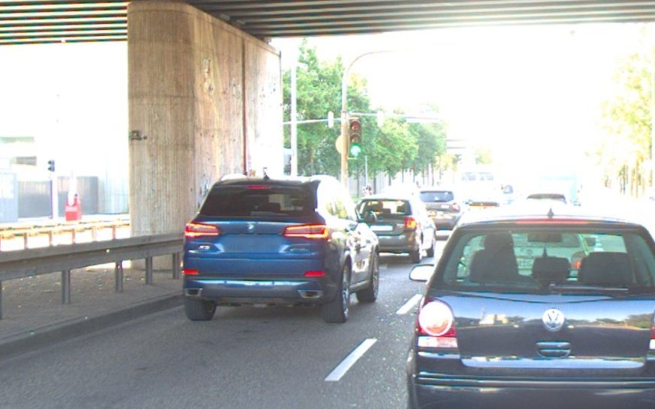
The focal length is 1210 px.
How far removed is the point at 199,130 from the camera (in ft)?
77.0

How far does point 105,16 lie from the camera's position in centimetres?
2728

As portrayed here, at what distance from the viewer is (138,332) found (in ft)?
45.5

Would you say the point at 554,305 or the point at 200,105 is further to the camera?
the point at 200,105

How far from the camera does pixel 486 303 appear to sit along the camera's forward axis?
20.2 feet

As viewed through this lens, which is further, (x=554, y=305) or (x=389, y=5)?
(x=389, y=5)

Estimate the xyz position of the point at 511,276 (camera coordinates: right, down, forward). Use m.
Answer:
(0.93, 0.35, 6.07)

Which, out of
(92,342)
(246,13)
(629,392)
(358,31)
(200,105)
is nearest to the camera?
(629,392)

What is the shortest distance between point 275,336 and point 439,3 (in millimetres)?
12553

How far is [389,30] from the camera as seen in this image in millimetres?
29364

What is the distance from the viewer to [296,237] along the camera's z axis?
45.7ft

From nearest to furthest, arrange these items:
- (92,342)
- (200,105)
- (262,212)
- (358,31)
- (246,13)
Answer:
(92,342)
(262,212)
(200,105)
(246,13)
(358,31)

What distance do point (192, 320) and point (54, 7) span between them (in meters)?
12.3

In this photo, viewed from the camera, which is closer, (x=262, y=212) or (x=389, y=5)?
(x=262, y=212)

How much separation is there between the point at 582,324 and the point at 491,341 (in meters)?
0.47

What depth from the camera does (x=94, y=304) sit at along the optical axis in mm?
15819

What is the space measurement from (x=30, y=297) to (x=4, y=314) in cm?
274

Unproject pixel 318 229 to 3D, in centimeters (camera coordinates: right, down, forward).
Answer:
(-11, 28, 1411)

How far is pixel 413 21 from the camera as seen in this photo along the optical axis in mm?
27955

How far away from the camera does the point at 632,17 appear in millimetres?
26716

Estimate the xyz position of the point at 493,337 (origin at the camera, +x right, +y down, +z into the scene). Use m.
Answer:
(0.83, 0.63, 5.99)

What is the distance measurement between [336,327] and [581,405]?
8.64m

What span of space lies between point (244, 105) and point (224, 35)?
84.0 inches
